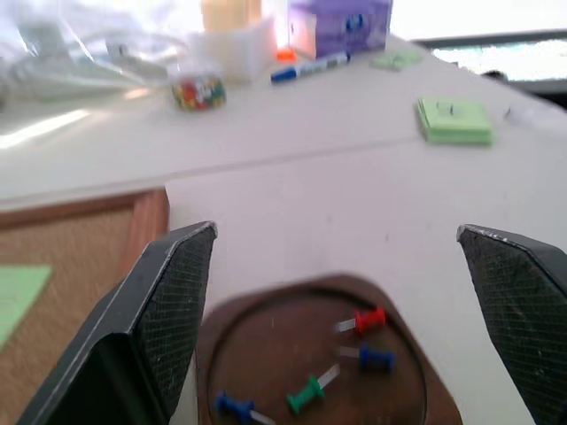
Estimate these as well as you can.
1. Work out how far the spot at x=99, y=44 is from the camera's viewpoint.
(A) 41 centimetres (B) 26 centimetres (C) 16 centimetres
A
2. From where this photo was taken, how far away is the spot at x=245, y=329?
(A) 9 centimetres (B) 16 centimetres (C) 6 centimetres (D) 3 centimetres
B
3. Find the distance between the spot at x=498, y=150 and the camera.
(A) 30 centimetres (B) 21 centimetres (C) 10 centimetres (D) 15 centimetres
A
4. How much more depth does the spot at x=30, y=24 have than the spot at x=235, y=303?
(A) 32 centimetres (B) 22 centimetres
B
